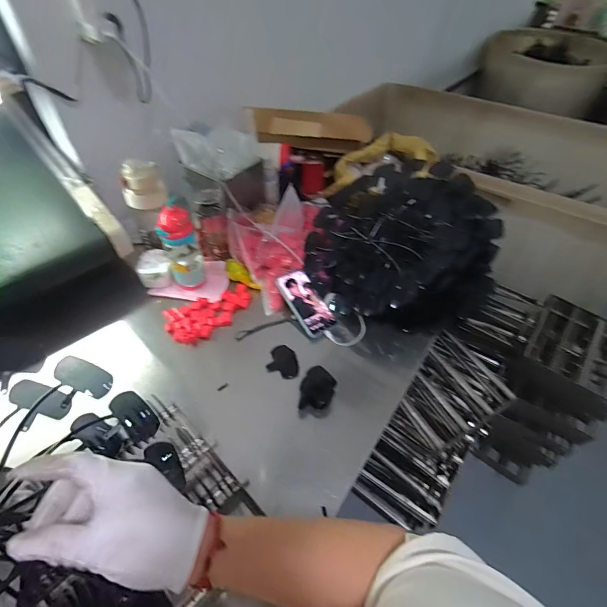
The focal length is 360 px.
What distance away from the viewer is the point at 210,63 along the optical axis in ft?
4.599

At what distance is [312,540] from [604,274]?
1256 millimetres

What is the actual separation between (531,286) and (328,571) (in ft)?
4.054

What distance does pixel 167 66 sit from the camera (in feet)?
4.300

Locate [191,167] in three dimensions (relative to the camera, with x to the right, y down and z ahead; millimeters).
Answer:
(-270, -328, 871)

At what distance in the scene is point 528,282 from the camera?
1236mm

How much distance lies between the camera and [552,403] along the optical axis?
1149 millimetres

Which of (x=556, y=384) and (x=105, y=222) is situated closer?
(x=105, y=222)

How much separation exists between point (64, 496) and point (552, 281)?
1376mm

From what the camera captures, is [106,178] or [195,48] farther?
[195,48]

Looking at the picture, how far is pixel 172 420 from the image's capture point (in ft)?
1.938

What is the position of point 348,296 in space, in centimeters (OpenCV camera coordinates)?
(10.3, -1.6, 83.6)

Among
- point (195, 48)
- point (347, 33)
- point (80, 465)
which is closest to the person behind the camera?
point (80, 465)

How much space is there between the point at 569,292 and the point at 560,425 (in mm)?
430

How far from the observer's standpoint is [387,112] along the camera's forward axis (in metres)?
1.781

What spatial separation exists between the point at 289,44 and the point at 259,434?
162.9cm

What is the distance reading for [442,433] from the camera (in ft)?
2.801

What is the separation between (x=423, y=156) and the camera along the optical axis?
1009 millimetres

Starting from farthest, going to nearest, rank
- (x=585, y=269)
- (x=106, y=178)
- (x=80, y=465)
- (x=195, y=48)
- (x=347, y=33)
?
(x=347, y=33), (x=195, y=48), (x=585, y=269), (x=106, y=178), (x=80, y=465)

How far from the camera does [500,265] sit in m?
1.289

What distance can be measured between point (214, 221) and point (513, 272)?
3.367 ft

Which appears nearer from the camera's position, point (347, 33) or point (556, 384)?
point (556, 384)

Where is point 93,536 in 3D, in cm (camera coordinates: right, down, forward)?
(-14.9, 16.5, 25.7)
